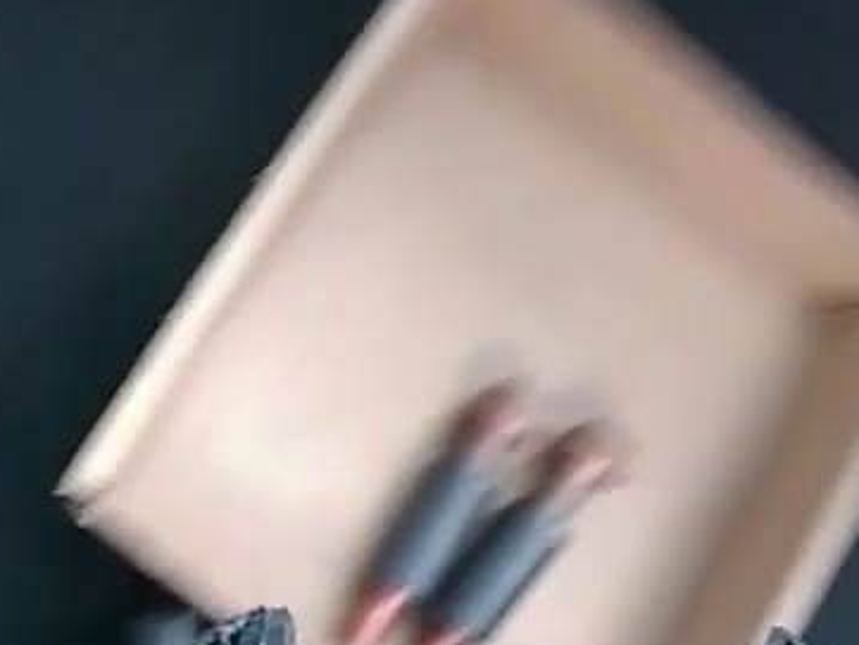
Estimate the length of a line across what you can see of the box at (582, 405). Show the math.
Real size ~ 15.9 cm
Edge pixels: (257, 191), (834, 570)
Size in pixels = sqrt((834 - 257)**2 + (570 - 191)**2) = 690 px
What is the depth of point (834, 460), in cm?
26.6
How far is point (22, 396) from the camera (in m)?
0.26
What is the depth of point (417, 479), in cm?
27.0
